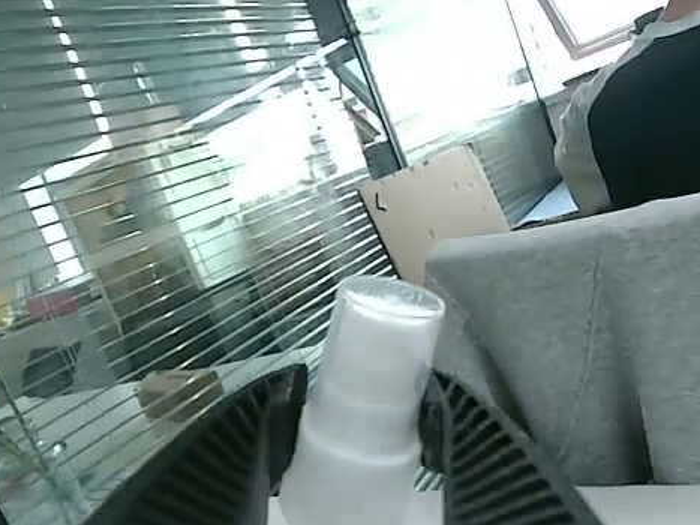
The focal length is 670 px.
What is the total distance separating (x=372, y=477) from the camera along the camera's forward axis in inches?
5.02

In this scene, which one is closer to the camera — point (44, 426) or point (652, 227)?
point (652, 227)

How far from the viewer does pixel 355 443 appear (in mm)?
126

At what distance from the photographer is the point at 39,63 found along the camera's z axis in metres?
0.873

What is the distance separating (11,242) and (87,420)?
0.228 m

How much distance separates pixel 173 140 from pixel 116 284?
24.1 cm

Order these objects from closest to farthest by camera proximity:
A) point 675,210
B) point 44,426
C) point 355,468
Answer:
point 355,468
point 675,210
point 44,426

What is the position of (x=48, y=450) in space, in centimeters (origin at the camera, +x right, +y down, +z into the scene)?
(-34.3, 21.5, 78.5)

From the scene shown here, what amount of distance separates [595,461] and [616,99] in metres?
0.403

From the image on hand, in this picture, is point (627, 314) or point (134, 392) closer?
point (627, 314)

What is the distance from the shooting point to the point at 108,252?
891 millimetres

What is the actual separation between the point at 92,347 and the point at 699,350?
67.8 centimetres

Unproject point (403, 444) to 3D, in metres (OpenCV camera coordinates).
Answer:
(0.010, 0.035, 0.129)

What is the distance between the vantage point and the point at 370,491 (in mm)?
128

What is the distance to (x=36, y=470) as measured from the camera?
0.771 meters

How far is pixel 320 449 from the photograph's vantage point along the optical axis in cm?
12.8

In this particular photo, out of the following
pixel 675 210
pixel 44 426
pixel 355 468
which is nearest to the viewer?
pixel 355 468

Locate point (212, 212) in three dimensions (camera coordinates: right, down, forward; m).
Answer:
(-0.208, -0.076, 1.031)

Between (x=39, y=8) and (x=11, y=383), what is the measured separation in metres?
0.473

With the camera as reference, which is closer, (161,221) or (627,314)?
(627,314)

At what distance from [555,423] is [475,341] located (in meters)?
0.104

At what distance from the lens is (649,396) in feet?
1.747

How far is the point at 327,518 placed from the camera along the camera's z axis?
0.129 metres
